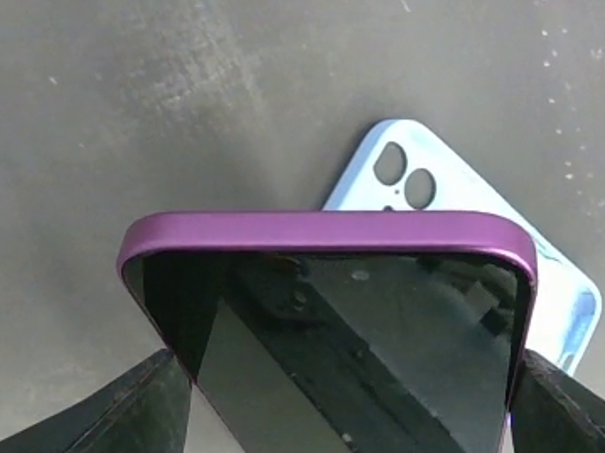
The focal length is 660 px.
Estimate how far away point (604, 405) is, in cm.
10.8
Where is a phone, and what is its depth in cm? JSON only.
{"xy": [353, 341], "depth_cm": 12.7}
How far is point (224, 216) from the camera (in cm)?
10.9
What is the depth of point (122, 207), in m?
0.198
